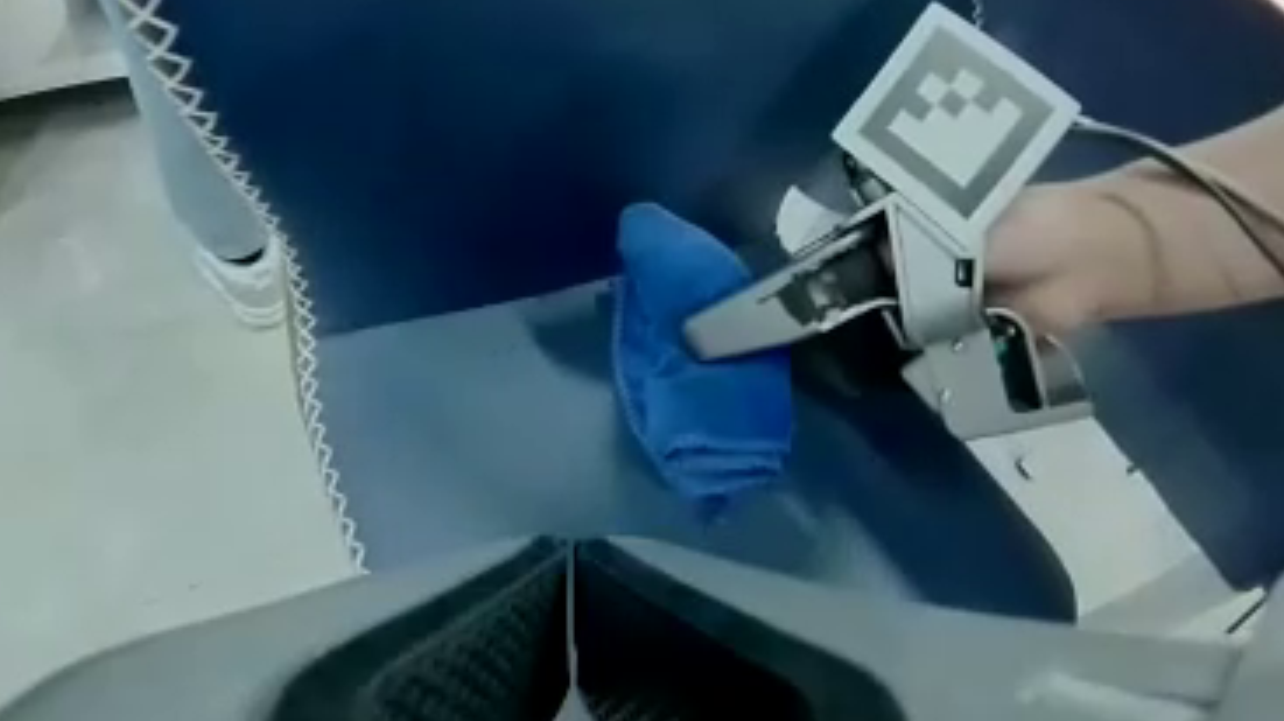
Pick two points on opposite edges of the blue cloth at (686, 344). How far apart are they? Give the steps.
Physical size: about 15.8 cm
Opposite edges: (629, 212), (750, 491)
Apparent size = sqrt((750 - 629)^2 + (491 - 212)^2) = 304 px
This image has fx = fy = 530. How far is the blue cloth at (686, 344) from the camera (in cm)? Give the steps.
Distance = focal length * physical size / apparent size = 530 * 15.8 / 304 = 27.5 cm
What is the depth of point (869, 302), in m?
0.20
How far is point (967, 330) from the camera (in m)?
0.18
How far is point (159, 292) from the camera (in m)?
0.71
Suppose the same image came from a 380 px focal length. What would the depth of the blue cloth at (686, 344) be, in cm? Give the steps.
Distance = focal length * physical size / apparent size = 380 * 15.8 / 304 = 19.8 cm
